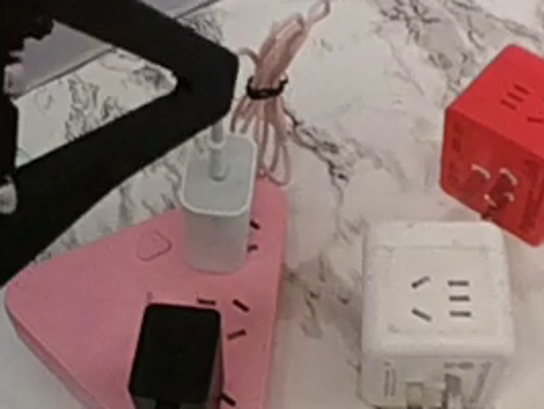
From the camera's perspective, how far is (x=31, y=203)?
0.395 ft

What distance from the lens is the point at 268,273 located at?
30.0 cm

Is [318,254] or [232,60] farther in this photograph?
[318,254]

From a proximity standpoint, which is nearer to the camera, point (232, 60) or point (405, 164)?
point (232, 60)

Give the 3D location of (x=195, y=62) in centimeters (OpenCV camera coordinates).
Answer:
(-1.5, -3.0, 14.4)

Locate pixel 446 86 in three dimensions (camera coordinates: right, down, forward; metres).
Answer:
(0.101, -0.068, 0.399)

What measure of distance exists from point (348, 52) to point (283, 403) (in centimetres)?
22.7

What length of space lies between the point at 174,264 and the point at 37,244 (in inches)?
7.02

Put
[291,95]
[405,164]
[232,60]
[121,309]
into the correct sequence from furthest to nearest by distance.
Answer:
[291,95], [405,164], [121,309], [232,60]

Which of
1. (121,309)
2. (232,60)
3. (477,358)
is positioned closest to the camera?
(232,60)

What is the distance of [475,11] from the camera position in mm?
439

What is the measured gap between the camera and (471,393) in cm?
26.4

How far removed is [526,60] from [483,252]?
11.3cm

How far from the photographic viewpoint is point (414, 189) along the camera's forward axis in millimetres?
356

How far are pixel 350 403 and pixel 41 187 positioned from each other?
20.3 cm

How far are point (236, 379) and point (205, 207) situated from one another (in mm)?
68

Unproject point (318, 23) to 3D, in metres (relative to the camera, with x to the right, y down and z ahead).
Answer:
(0.031, -0.116, 0.448)

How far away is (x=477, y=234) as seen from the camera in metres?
0.266

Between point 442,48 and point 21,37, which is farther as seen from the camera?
point 442,48

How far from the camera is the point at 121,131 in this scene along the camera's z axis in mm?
139

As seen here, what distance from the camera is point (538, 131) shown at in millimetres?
293

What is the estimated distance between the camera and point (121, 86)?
1.429ft

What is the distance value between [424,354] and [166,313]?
92mm
